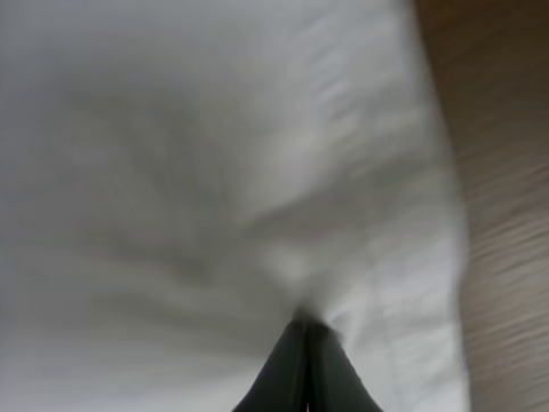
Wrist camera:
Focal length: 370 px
Say the depth of point (x=140, y=29). Report lengths in centimetres.
=> 8.1 centimetres
Which object, point (x=381, y=28) or the T-shirt at (x=150, y=172), has more distance to the camera?
=> The T-shirt at (x=150, y=172)
What's the distance from my viewpoint to point (x=283, y=206) in centimetres?
=> 9.1 centimetres
Tell me by how much point (x=209, y=264) is farther from the camera than point (x=224, y=17). Report lengths in centimetres.
=> 2.3 centimetres
How far away does point (x=102, y=303) sit from the point where this was shot in centimetres?
=> 10.5 centimetres
